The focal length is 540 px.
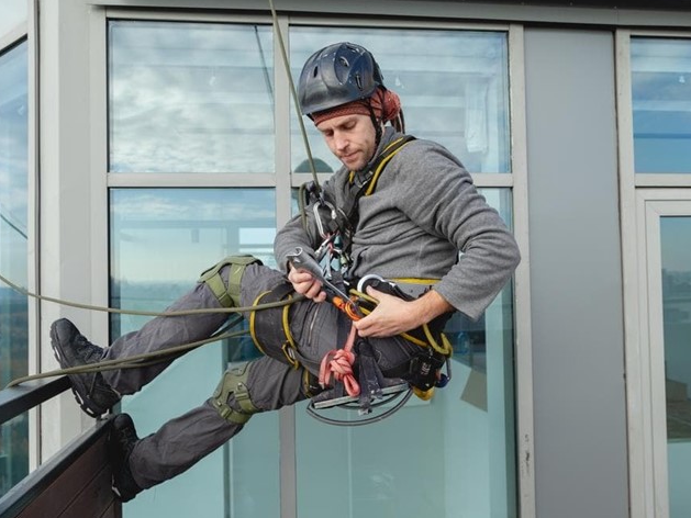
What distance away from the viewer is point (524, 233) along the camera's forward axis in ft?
7.77

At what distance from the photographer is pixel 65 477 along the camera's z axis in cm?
155

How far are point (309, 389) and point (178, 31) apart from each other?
163cm

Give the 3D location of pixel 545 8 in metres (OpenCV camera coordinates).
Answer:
(0.87, -1.10, 2.36)

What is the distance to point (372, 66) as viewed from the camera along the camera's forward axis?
160 centimetres

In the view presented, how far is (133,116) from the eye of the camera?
7.66 feet

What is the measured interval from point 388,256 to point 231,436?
3.02ft

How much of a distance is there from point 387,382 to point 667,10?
217 centimetres

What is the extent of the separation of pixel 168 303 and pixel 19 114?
1059 millimetres

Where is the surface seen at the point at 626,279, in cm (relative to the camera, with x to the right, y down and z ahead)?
(126, 9, 242)

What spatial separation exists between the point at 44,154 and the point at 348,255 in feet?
4.56

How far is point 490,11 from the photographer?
7.70 ft

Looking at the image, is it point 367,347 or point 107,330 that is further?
point 107,330

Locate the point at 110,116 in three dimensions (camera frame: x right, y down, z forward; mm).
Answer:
(-1003, -607, 2317)

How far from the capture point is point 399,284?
5.09 feet

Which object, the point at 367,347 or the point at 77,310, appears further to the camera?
the point at 77,310

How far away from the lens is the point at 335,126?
158cm

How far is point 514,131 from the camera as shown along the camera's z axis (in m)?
2.40

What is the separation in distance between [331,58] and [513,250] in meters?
0.75

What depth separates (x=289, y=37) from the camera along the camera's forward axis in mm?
2348

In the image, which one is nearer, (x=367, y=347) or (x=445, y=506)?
(x=367, y=347)
